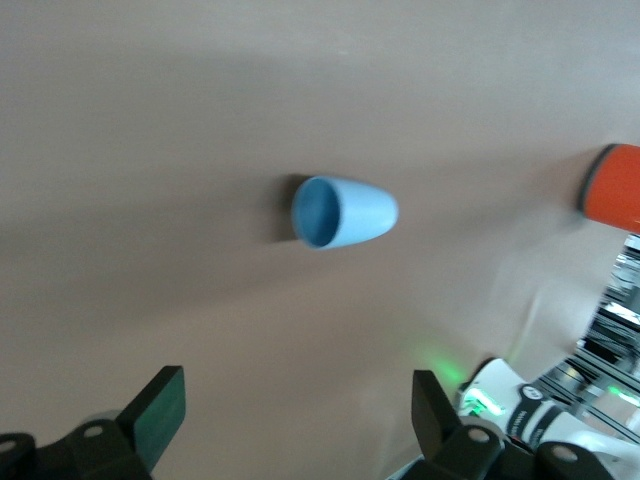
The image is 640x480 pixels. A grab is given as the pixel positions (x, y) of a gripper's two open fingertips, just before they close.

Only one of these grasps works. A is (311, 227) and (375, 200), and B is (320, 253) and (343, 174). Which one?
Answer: B

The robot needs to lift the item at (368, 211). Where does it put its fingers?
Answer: [[342, 248], [368, 174]]

